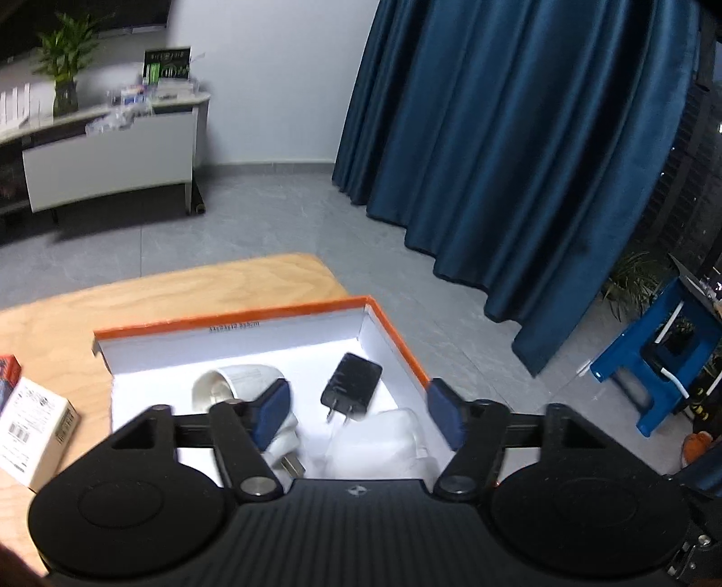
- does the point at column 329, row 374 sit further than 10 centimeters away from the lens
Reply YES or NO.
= YES.
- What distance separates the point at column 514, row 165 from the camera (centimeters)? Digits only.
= 89.7
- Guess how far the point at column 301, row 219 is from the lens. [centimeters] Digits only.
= 130.7
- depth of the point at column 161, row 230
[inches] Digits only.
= 40.5
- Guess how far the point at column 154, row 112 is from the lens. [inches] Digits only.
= 31.4
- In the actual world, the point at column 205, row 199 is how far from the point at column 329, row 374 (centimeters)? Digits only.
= 128.0
